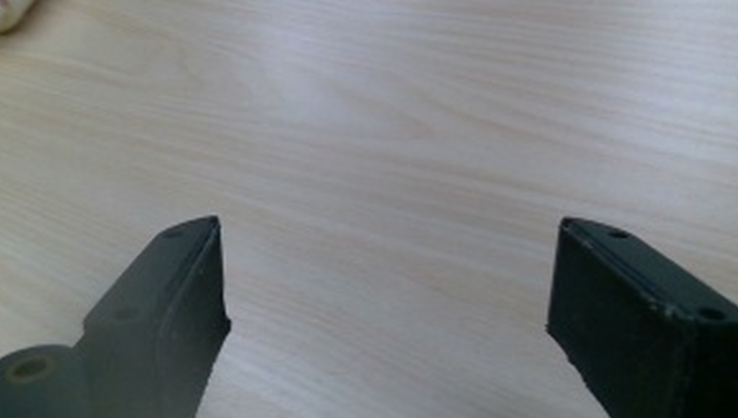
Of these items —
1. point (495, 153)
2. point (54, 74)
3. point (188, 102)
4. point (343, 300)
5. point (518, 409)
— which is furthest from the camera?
point (54, 74)

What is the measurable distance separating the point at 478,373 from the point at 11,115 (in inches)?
8.12

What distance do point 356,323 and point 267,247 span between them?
3.8 centimetres

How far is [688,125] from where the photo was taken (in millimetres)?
186

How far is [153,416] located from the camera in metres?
0.066

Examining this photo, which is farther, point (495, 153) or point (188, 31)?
point (188, 31)

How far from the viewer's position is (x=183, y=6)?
0.871 feet

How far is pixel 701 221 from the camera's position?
160 millimetres

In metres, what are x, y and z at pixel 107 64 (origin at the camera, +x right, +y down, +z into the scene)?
(-0.114, -0.063, 0.236)

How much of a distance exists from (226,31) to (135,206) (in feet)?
0.345

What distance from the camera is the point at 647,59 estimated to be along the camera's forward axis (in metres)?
0.210

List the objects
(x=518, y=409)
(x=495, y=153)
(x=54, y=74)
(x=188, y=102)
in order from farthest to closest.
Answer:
(x=54, y=74) → (x=188, y=102) → (x=495, y=153) → (x=518, y=409)

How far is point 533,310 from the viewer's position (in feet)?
0.473

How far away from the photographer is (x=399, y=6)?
24.9 centimetres

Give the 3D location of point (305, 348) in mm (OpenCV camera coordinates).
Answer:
(-16, 36, 141)

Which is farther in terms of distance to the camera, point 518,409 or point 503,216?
point 503,216

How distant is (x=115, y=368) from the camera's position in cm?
6.4

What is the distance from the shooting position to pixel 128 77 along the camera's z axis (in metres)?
0.229

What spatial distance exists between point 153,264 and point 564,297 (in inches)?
2.57

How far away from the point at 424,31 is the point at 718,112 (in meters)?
0.112

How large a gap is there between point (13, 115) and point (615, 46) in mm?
240

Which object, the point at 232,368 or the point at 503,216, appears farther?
the point at 503,216

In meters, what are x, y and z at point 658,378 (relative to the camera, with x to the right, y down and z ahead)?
(0.036, 0.021, 0.071)
